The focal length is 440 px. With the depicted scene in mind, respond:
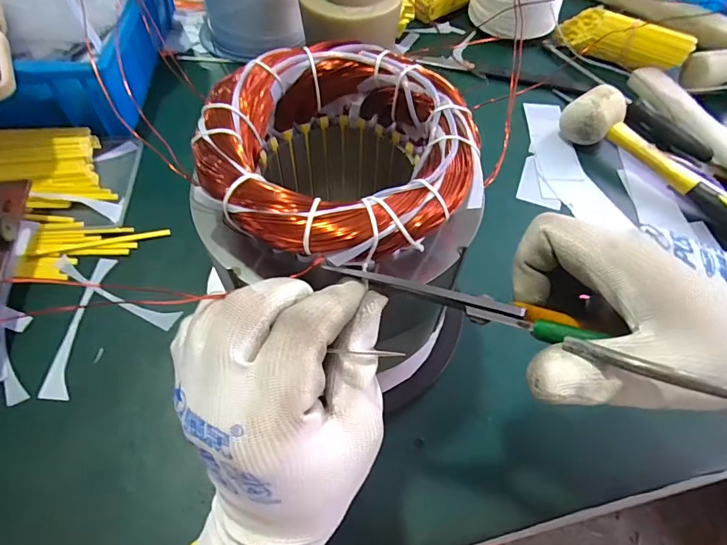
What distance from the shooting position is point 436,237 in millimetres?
235

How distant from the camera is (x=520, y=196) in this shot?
0.44 meters

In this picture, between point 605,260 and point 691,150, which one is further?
point 691,150

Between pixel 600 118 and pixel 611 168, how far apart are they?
0.06m

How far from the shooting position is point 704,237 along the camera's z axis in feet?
1.38

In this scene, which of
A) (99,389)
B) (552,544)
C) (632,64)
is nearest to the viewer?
(99,389)

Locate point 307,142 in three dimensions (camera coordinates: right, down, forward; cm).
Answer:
(-3.4, -7.9, 27.1)

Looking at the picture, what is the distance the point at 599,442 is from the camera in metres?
0.32

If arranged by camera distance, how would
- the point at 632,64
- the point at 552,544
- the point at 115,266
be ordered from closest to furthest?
the point at 115,266, the point at 632,64, the point at 552,544

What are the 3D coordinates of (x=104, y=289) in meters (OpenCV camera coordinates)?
(-0.214, 0.014, 0.369)

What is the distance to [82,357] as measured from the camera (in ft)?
1.12

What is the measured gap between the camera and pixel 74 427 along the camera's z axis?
1.034 ft

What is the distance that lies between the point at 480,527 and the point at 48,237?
0.42 m

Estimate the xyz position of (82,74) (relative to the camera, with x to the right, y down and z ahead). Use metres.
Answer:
(-0.252, -0.179, 0.403)

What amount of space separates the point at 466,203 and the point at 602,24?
512 mm

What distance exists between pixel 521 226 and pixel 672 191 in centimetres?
16.5

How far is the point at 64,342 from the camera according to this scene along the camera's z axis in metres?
0.34

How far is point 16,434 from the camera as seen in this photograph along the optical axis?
1.017ft

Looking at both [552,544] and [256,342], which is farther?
[552,544]

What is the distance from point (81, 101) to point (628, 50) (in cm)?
61.9

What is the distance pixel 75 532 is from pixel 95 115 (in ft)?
1.20

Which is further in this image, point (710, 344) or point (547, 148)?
point (547, 148)

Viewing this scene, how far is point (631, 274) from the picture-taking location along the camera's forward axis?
0.576ft
